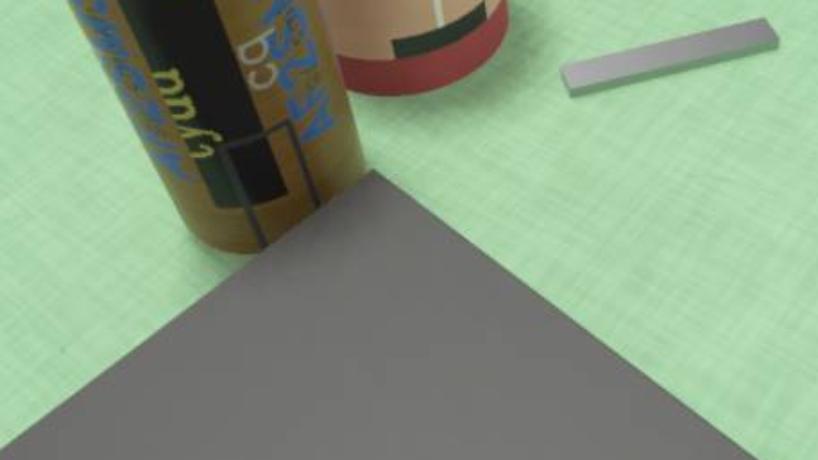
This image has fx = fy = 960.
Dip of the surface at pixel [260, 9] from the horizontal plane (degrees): 90 degrees
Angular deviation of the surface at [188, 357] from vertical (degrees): 90 degrees
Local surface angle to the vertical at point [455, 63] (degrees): 0 degrees
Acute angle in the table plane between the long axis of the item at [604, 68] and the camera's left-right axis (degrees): 10 degrees
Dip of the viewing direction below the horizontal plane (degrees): 50 degrees
